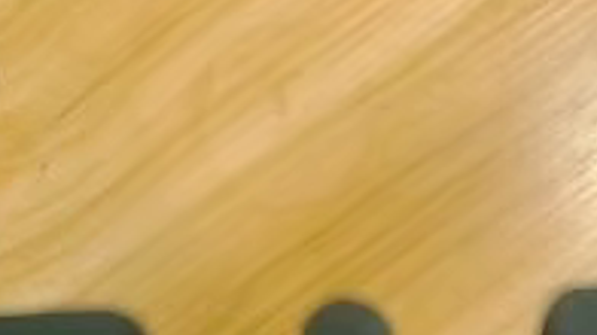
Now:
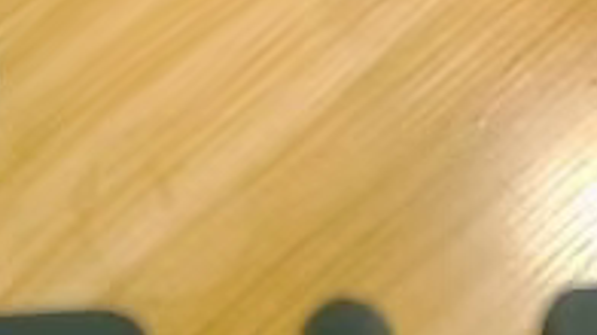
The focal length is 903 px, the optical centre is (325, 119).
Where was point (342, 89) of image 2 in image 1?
[471, 8]
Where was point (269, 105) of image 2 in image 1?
[394, 17]
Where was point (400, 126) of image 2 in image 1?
[528, 52]
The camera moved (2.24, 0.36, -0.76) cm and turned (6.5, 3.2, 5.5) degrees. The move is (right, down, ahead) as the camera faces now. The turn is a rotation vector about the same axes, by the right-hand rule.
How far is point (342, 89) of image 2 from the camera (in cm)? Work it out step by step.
Match in image 1: (471, 8)
Lens distortion: small
Without the rotation = (471, 8) rotated by (-6.5, -3.2, -5.5) degrees = (412, 100)
Disparity in x = 412 - 342 = 70 px
Pixels from centre = 412 - 325 = 87 px
Depth = (focal length · move right - pixels from centre · move ahead) / disparity = (903 · 2.24 - 87 · (-0.76)) / 70 = (2022.72 - (-66.12)) / 70 = 2088.84 / 70 = 29.8 cm
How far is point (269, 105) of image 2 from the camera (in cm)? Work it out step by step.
Match in image 1: (394, 17)
Lens distortion: small
Without the rotation = (394, 17) rotated by (-6.5, -3.2, -5.5) degrees = (338, 116)
Disparity in x = 338 - 269 = 69 px
Pixels from centre = 338 - 325 = 13 px
Depth = (focal length · move right - pixels from centre · move ahead) / disparity = (903 · 2.24 - 13 · (-0.76)) / 69 = (2022.72 - (-9.88)) / 69 = 2032.6 / 69 = 29.5 cm
